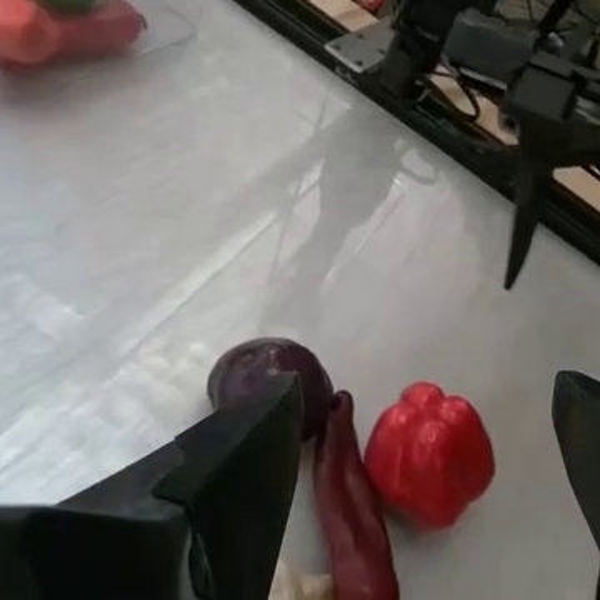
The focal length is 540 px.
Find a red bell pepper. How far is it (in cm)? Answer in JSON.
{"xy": [427, 454], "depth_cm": 28.3}
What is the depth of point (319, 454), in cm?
30.4
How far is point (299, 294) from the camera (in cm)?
39.9
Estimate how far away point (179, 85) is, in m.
0.480
